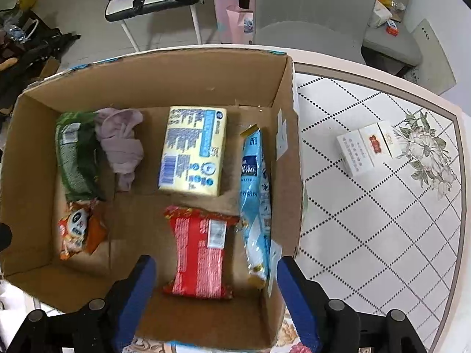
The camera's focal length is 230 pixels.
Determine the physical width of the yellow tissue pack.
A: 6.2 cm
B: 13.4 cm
A

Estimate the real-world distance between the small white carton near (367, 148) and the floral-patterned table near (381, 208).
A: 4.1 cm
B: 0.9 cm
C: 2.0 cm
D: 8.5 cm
D

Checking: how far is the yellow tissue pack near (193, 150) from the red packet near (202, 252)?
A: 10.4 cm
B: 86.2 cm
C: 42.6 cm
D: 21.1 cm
A

